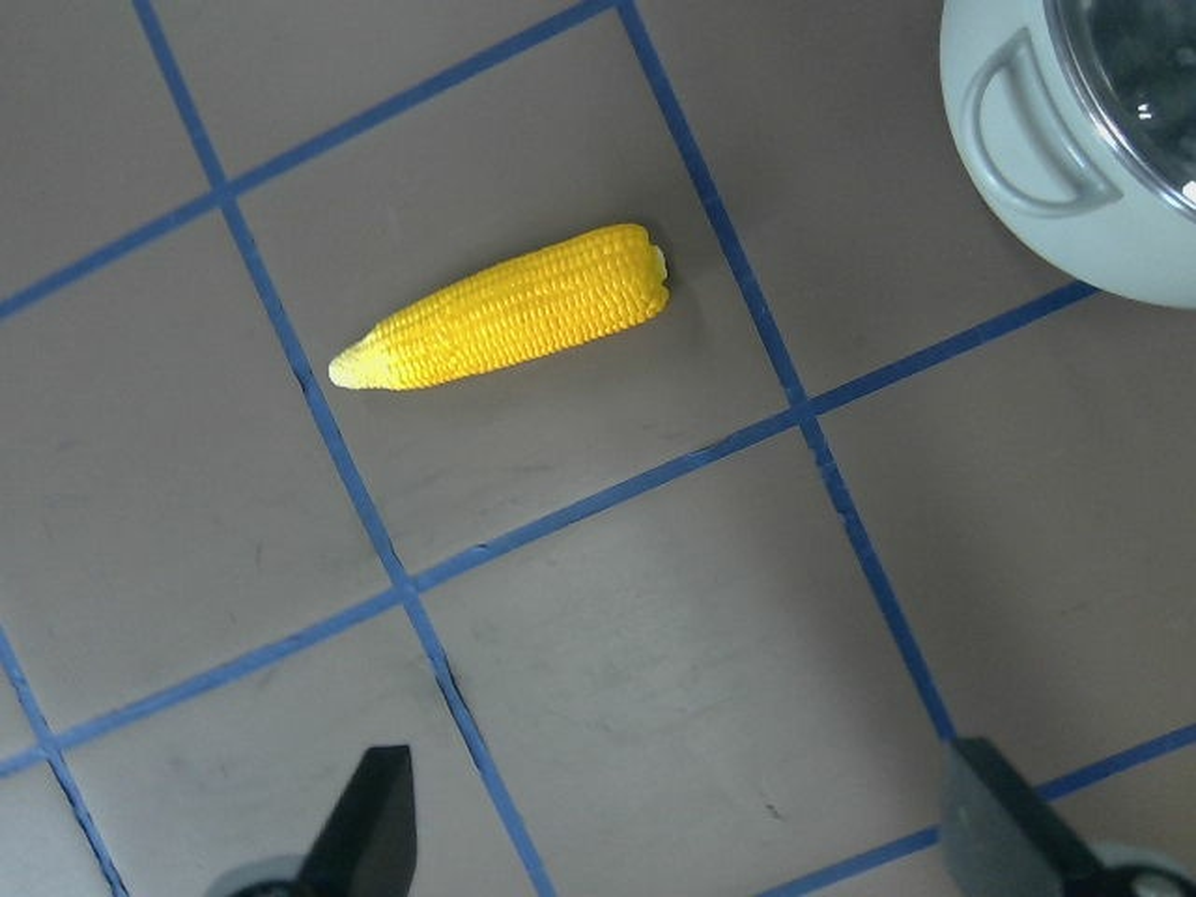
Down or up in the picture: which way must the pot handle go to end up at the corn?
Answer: down
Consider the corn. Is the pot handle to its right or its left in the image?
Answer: right
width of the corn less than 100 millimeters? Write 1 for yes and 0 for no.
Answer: 1
